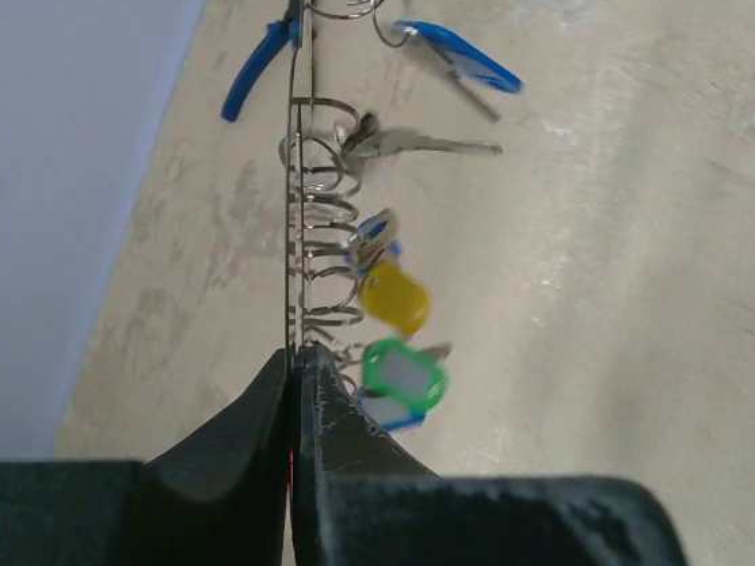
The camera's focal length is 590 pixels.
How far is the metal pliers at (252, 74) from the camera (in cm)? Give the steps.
Real size ≈ 12.9 cm
Edges: (221, 115), (301, 11)
Size in pixels = √((301 − 221)² + (115 − 11)²) = 131 px
Distance = focal length × real size / size in pixels = 590 × 12.9 / 131 = 58.1 cm
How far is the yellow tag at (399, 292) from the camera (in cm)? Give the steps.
Real size ≈ 3.8 cm
Edges: (382, 321), (409, 276)
Size in pixels = √((409 − 382)² + (321 − 276)²) = 52 px
Distance = focal length × real size / size in pixels = 590 × 3.8 / 52 = 43.1 cm
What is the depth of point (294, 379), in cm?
11.6
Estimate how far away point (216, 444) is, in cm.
8.4
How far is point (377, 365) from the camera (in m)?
0.427
